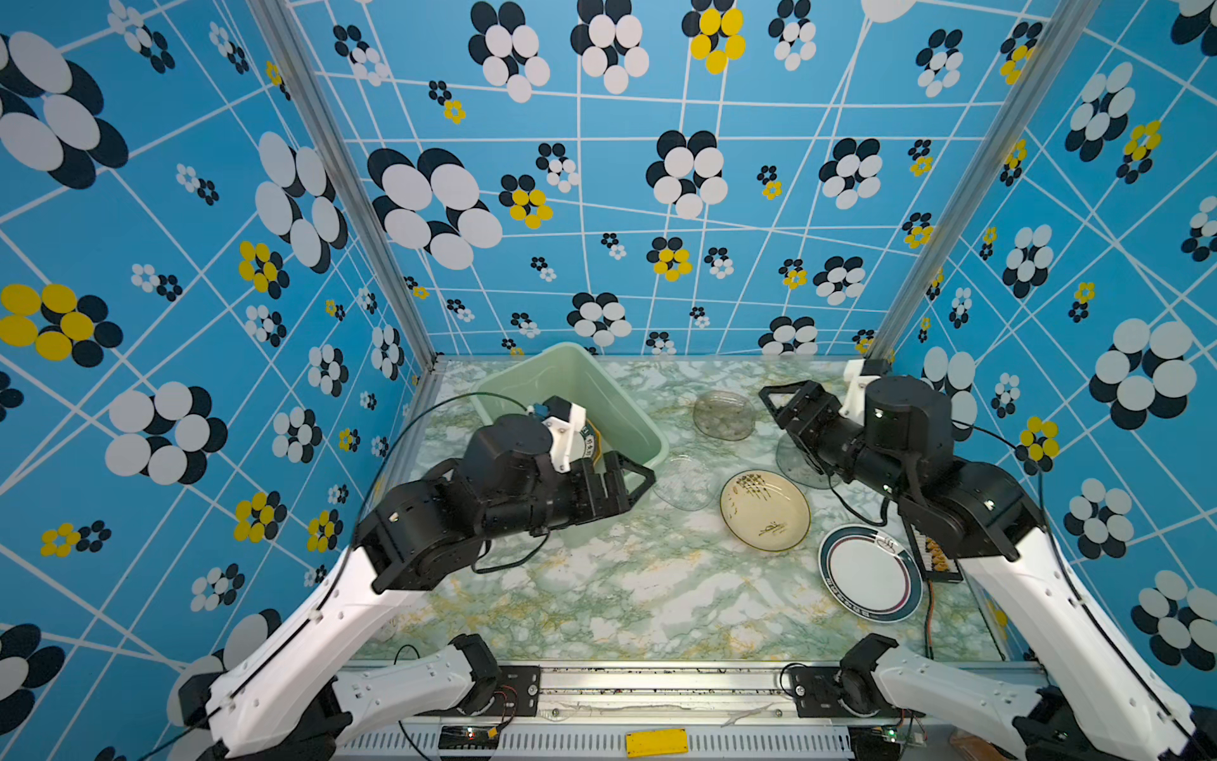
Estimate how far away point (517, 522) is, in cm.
45.2
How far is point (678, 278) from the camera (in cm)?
110.4
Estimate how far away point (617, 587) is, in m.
0.863
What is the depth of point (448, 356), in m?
1.265
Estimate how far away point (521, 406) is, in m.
0.525
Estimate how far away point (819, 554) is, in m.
0.879
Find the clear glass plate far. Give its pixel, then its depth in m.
(726, 415), 1.114 m
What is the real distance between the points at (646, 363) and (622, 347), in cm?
7.9
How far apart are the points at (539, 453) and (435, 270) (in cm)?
82.3
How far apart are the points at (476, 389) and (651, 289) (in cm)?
47.4
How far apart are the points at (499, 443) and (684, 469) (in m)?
0.678
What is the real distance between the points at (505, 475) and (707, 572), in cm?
59.8
